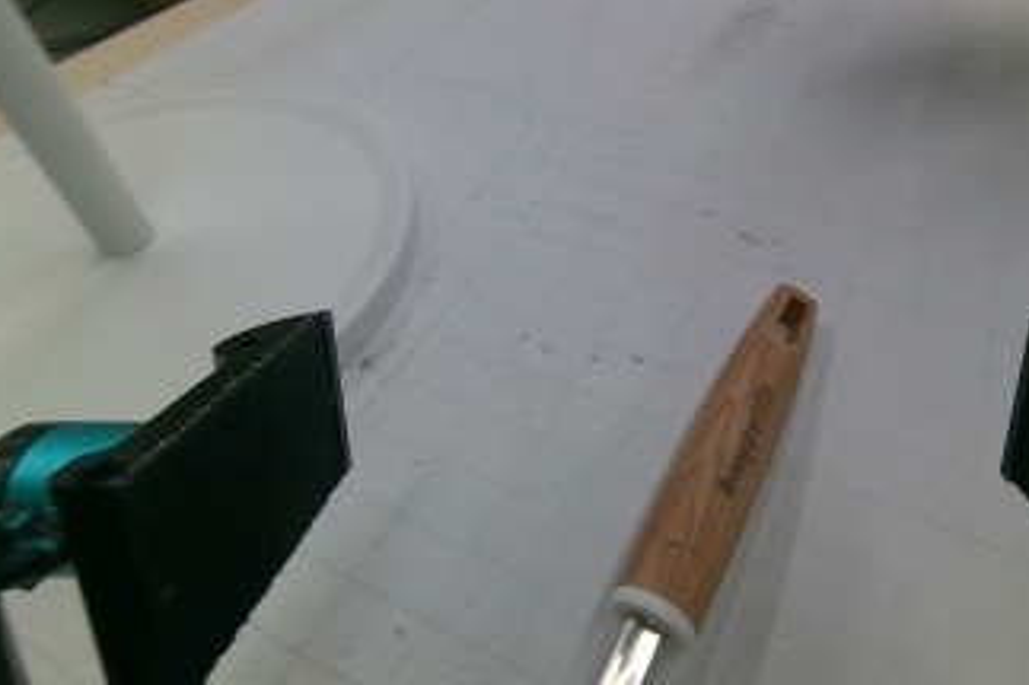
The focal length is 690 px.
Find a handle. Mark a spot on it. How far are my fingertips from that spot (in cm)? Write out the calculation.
Where the fingertips would meet: pixel (664, 348), depth ≈ 11.4 cm
Handle: pixel (727, 454), depth ≈ 17.8 cm
Ahead = object depth - fingertip depth = 17.8 - 11.4 = 6.4 cm
Right of the fingertips ≈ 2.2 cm
Down from the fingertips ≈ 3.1 cm
Distance = sqrt(ahead^2 + right^2 + down^2) = sqrt(6.4^2 + 2.2^2 + 3.1^2) = 7.4 cm
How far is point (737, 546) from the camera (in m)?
0.18
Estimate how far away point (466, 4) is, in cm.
42.5
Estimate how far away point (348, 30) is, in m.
0.40
